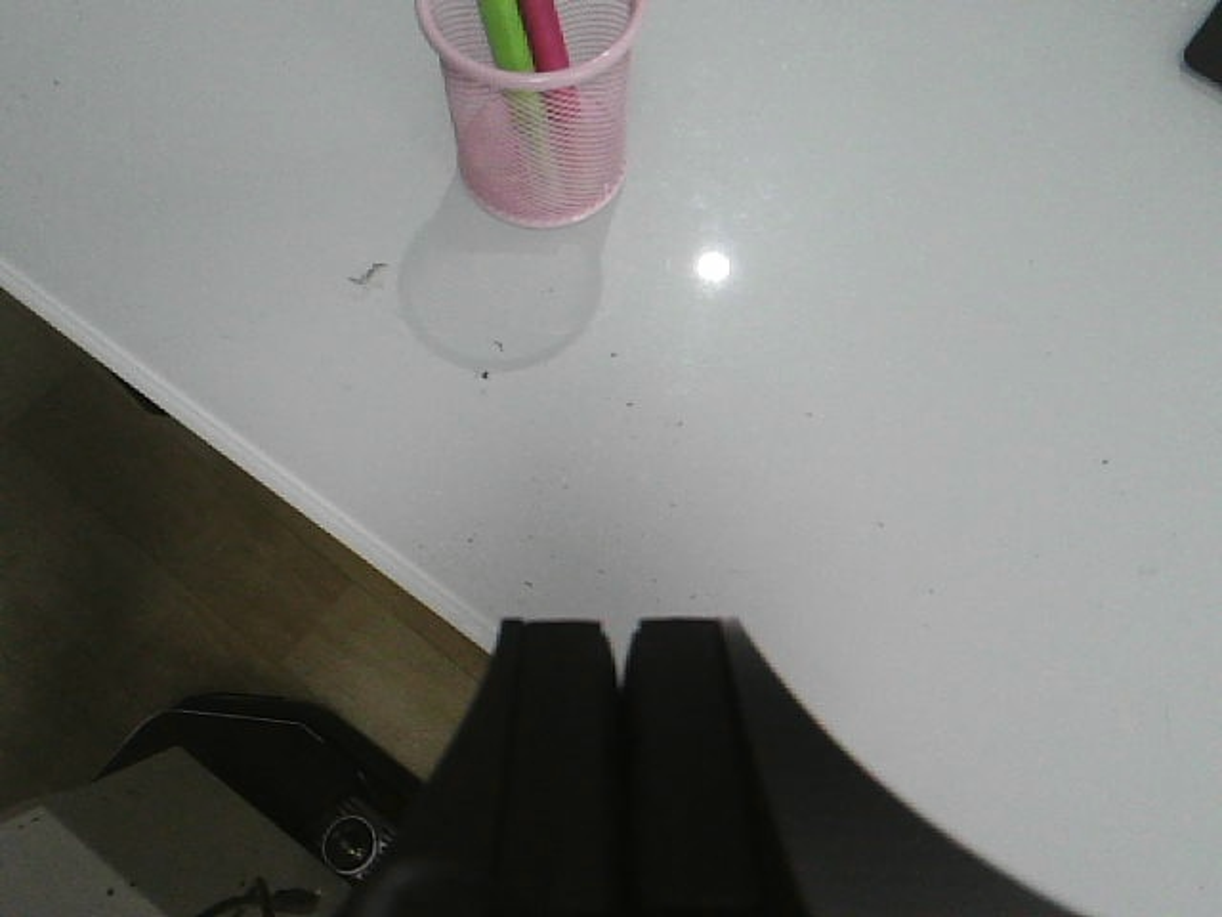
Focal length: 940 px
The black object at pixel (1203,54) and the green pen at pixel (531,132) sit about 14in from each other.
